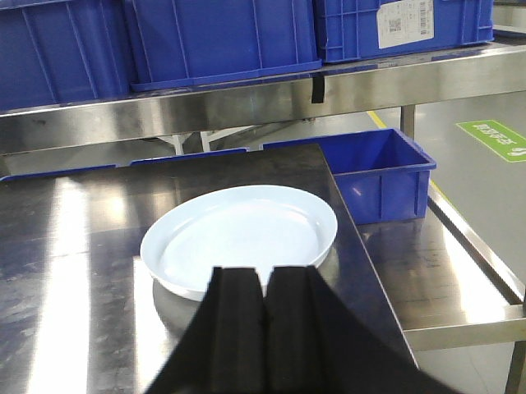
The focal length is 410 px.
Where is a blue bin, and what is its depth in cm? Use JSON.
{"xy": [348, 26], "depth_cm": 68.4}
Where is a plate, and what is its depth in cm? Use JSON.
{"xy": [261, 227], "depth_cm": 41.4}
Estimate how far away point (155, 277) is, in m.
0.363
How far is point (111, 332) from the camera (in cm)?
31.1
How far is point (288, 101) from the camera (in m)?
0.561
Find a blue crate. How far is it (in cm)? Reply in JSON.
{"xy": [189, 43], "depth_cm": 70.7}
